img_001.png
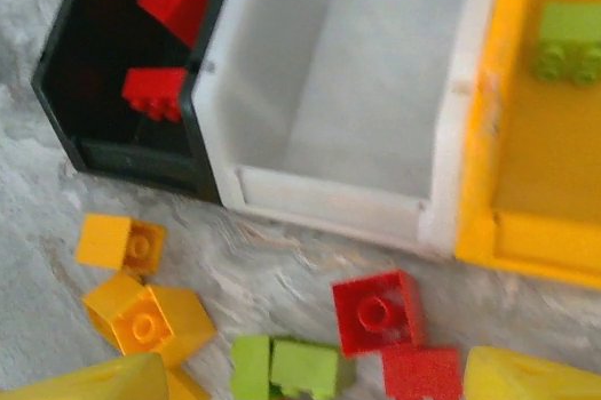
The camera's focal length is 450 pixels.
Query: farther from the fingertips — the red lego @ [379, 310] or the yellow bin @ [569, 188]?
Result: The yellow bin
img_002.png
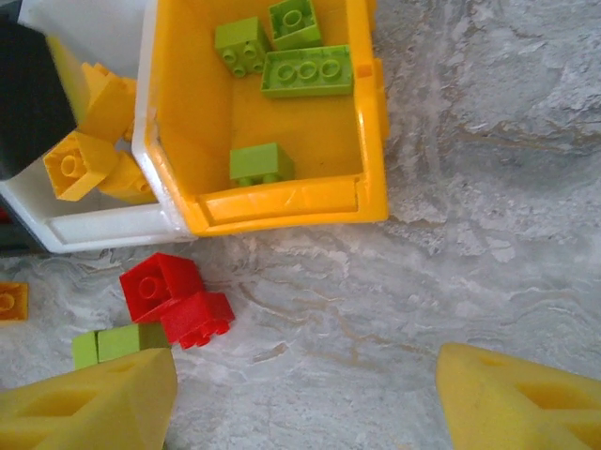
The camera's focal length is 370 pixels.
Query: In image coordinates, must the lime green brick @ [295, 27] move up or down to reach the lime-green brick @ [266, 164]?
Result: Down
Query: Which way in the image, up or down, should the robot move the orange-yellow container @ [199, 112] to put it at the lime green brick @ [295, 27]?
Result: Up
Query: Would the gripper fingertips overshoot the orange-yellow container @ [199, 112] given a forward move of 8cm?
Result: No
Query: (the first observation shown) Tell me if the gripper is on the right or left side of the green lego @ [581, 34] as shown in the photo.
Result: Left
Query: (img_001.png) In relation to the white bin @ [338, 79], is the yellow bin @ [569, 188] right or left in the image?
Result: Right
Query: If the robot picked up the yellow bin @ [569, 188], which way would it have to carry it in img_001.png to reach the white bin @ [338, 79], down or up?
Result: Up
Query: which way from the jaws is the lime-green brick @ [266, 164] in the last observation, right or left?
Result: Left
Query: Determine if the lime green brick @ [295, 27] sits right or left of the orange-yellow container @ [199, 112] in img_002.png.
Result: Right
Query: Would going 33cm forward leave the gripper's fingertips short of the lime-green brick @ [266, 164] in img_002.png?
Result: No
